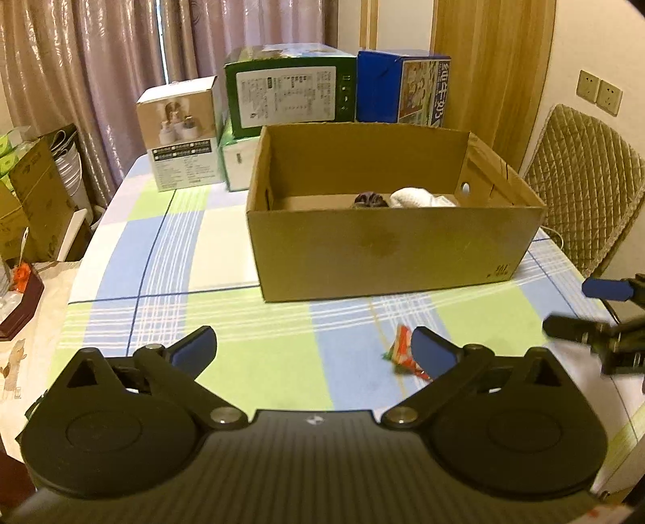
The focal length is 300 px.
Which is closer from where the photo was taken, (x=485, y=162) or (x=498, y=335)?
(x=498, y=335)

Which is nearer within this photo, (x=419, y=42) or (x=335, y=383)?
(x=335, y=383)

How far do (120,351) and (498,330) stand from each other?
1.475 feet

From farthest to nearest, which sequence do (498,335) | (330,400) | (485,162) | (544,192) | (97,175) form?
(97,175), (544,192), (485,162), (498,335), (330,400)

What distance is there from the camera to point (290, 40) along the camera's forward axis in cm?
117.9

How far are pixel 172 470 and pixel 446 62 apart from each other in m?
0.79

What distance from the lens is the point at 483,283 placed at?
36.3 cm

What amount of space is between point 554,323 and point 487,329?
0.17 metres

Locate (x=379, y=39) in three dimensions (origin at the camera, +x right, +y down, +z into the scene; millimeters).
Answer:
(220, -732, 807)

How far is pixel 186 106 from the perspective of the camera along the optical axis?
1.362 feet

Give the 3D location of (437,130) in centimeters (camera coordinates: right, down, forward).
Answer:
(19.4, -19.8, 41.6)

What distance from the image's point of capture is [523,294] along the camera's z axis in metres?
0.35

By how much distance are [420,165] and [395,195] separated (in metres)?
0.14

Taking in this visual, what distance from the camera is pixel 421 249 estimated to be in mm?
299

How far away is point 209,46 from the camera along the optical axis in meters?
1.08

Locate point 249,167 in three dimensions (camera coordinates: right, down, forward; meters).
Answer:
(-0.109, -0.149, 0.481)

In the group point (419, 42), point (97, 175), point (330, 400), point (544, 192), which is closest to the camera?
point (330, 400)

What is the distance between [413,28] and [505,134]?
1.543ft

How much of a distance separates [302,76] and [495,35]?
0.65 m

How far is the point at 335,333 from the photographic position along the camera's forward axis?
1.045 ft

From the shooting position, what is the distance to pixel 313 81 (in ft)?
1.33

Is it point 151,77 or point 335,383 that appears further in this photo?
point 151,77

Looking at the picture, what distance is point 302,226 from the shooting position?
0.27m
